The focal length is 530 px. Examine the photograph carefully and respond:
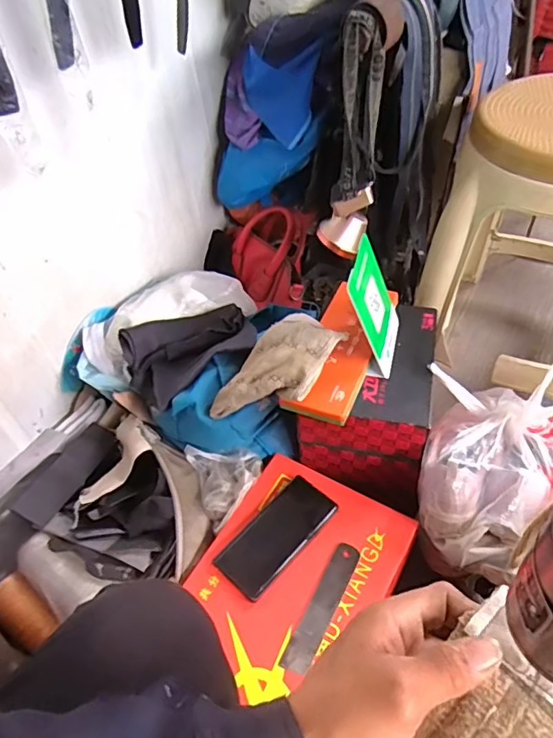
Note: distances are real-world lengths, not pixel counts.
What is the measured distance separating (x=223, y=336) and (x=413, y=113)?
399mm

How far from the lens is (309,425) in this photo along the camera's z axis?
2.264 feet

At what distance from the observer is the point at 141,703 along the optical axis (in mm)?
272

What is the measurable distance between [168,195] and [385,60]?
1.320ft

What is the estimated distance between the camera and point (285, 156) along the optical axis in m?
0.839

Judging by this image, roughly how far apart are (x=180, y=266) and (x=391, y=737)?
83.1 centimetres

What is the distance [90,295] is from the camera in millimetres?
814

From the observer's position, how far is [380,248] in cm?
88.6

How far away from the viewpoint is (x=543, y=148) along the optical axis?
63.7cm

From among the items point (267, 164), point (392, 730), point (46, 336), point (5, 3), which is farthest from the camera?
point (267, 164)

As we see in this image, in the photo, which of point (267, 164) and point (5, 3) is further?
point (267, 164)

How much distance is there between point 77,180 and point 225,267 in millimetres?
389

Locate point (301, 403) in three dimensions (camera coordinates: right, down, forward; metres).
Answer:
(0.030, 0.041, 0.638)

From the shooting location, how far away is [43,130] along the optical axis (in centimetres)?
64.6

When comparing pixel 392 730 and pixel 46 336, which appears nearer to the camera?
pixel 392 730

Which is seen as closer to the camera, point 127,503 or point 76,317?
point 127,503

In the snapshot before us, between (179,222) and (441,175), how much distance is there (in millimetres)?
439

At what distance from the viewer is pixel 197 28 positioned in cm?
80.1

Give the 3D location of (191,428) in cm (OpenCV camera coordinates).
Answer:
(-11.7, 8.2, 72.8)

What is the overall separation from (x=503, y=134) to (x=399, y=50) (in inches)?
6.45

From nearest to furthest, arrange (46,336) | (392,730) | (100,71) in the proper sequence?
(392,730) < (100,71) < (46,336)

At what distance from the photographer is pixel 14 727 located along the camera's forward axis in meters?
0.260

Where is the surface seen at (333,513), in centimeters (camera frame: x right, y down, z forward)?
(7.3, 18.7, 68.3)
